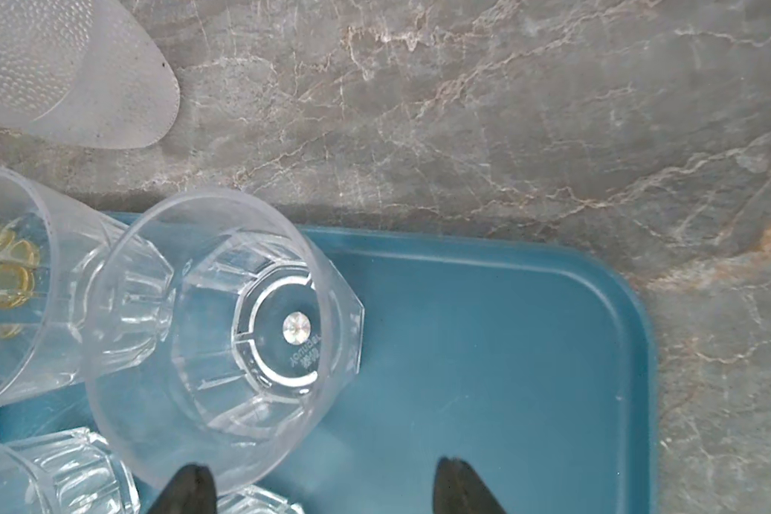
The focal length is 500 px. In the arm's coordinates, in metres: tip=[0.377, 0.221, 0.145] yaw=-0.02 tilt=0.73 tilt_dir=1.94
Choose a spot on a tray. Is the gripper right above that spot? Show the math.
Tray: at (511, 376)
Where the gripper would land: (413, 386)
Error right in the picture ~ 0.040 m
Error up in the picture ~ 0.005 m
Picture right, in the arm's axes = (cos(yaw), sin(yaw)) = (cos(-0.02), sin(-0.02)) = (1.000, -0.020)
Picture up, in the arm's axes = (-sin(yaw), cos(yaw)) = (0.020, 1.000)
Move = error right * picture right + error up * picture up = 0.040 * (1.000, -0.020) + 0.005 * (0.020, 1.000) = (0.040, 0.004) m
Goal = tip + move = (0.377, 0.221) + (0.040, 0.004) = (0.417, 0.225) m
Length of the move = sqrt(0.040**2 + 0.004**2) = 0.040 m
Lined up (within 0.02 m)? 0.040 >= 0.02, so no
